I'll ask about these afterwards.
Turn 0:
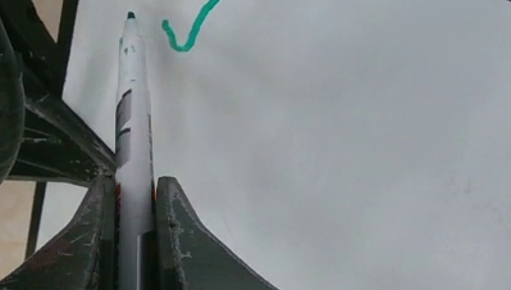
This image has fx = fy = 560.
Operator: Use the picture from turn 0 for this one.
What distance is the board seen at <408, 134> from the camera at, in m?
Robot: 0.20
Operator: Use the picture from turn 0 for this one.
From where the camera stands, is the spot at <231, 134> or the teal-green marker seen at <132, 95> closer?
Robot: teal-green marker seen at <132, 95>
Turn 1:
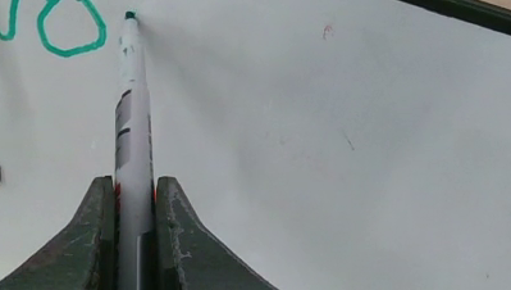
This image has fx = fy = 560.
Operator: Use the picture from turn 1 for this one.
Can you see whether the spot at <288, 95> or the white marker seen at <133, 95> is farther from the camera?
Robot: spot at <288, 95>
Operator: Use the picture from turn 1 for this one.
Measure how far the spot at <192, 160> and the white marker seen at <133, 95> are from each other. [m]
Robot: 0.07
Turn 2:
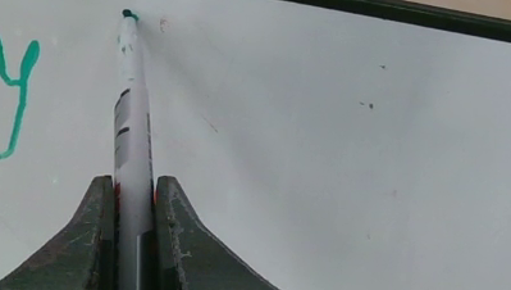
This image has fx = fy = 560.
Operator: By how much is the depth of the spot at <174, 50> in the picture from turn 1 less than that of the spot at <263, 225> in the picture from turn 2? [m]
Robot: 0.04
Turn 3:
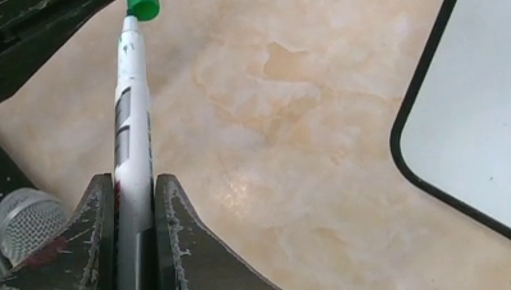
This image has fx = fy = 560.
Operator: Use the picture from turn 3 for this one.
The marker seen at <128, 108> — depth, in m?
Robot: 0.15
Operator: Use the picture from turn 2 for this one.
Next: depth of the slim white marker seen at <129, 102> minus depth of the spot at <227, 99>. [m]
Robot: -0.05
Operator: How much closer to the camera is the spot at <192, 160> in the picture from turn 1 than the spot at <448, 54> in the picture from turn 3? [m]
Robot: 0.07
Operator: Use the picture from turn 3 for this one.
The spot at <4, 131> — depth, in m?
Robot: 0.44
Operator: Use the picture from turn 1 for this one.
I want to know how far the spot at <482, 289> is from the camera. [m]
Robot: 0.24
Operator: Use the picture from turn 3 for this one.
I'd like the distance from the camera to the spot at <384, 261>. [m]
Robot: 0.33
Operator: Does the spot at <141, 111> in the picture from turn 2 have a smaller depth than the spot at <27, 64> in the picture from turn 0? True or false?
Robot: True.
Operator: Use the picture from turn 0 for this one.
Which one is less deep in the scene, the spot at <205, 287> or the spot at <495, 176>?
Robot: spot at <205, 287>
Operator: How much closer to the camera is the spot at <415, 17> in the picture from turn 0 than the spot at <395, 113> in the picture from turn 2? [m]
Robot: 0.03
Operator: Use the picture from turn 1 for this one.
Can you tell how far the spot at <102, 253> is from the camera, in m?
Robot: 0.09
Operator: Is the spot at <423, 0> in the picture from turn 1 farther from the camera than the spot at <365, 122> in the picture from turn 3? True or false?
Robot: False.
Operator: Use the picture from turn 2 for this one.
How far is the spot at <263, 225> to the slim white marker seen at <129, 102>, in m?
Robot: 0.10
